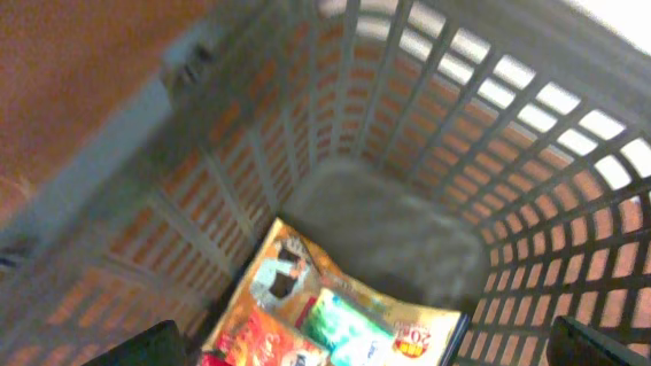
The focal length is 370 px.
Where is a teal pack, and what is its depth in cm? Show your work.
Location: (340, 325)
Edge pixels: (310, 310), (383, 361)
Apparent size = sqrt((383 - 310)^2 + (361 - 310)^2) = 89 px
Real size ≈ 7.6 cm
Depth = focal length * real size / apparent size = 370 * 7.6 / 89 = 31.6 cm
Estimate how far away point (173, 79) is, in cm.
15.4
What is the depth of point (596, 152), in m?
0.268
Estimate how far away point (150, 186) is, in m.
0.174
